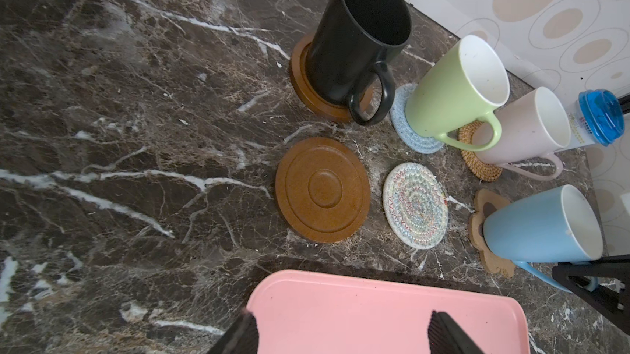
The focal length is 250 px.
Q: Along the gripper's forward direction, how far do the fingertips have left to the paw coaster seen at (485, 212) (m)?
A: approximately 0.261 m
Q: Measure the sideways offset of the paw coaster seen at (485, 212) from the jaws. [m]
A: right: 0.220 m
